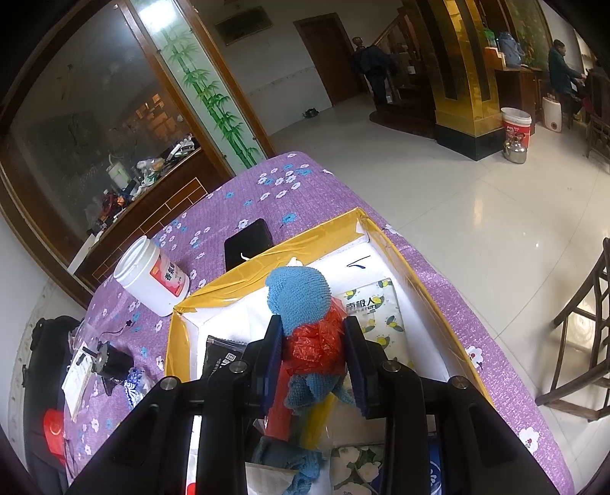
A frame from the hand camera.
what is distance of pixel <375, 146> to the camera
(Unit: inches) Pixel <375, 146> lies at roughly 81.6 inches from the camera.
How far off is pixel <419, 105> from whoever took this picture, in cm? Relative to the camera, pixel <419, 105> sits at a depth of 194.4 centimetres.
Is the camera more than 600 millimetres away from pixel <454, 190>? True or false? true
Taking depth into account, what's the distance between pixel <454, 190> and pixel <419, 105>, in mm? In the real scene, pixel <454, 190> and pixel <419, 105> are separated by 1430 millimetres, point to point.
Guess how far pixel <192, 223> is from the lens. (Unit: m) The estimated depth of pixel <192, 223> from the camera is 0.520 metres.
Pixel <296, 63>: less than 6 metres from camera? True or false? true
